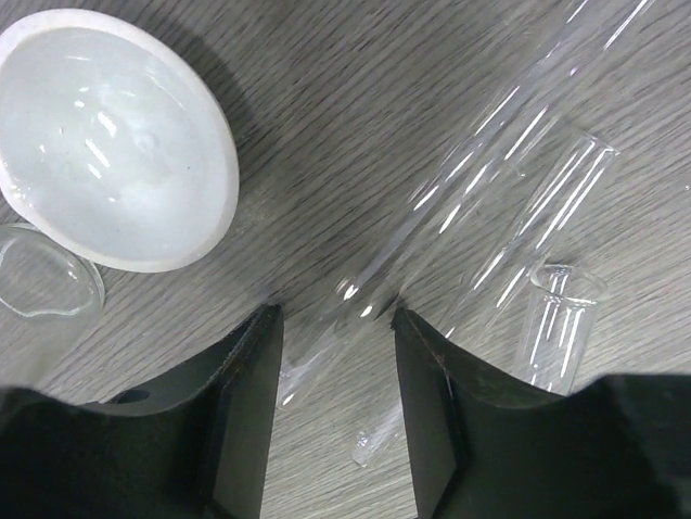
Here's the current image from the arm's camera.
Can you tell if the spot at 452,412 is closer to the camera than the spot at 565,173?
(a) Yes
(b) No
(a)
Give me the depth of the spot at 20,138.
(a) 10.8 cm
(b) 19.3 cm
(a)
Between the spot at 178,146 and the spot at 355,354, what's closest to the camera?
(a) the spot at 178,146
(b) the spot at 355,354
(a)
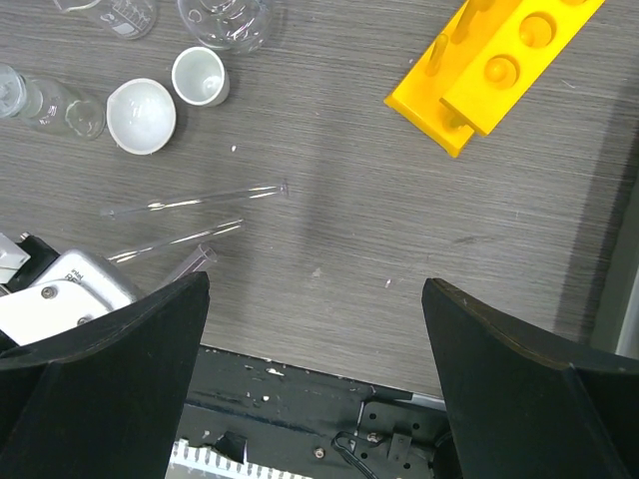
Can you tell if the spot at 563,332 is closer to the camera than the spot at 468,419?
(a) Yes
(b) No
(b)
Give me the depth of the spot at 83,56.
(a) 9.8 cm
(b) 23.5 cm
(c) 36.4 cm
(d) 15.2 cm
(c)
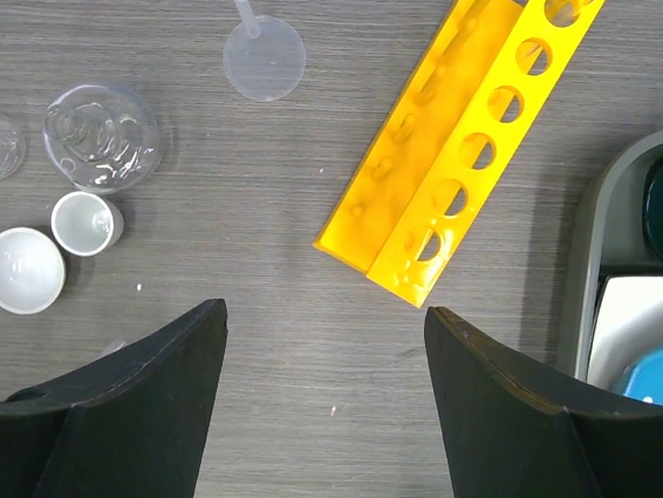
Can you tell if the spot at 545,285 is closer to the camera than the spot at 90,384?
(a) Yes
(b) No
(b)
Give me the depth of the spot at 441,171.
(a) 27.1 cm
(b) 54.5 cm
(a)
